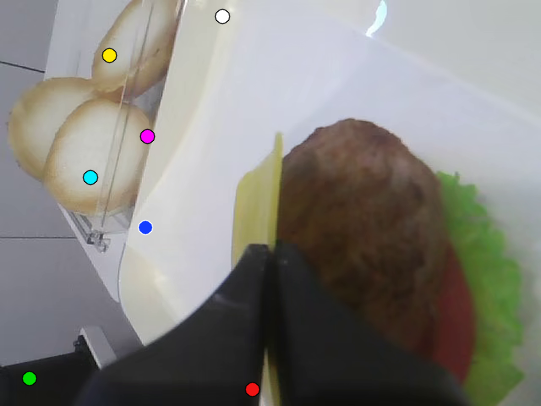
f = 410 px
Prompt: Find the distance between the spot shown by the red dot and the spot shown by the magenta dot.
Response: 0.259 m

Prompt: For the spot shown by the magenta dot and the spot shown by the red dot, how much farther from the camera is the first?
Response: 0.236 m

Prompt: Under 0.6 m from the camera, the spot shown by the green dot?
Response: Yes

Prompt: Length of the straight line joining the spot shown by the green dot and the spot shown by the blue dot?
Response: 0.280 m

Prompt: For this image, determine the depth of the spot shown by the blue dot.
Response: 0.301 m

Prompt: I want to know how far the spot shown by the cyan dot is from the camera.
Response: 0.303 m

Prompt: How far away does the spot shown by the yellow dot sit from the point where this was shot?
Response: 0.312 m

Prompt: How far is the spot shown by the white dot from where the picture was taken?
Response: 0.272 m

